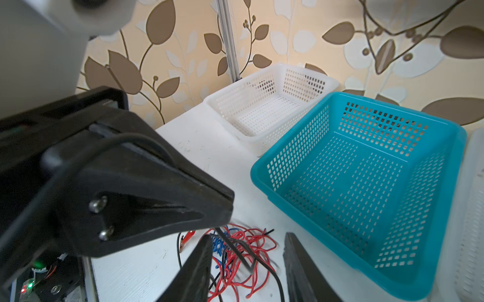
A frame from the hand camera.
my fingertips and the teal basket at column 358, row 173, less than 40 inches apart? yes
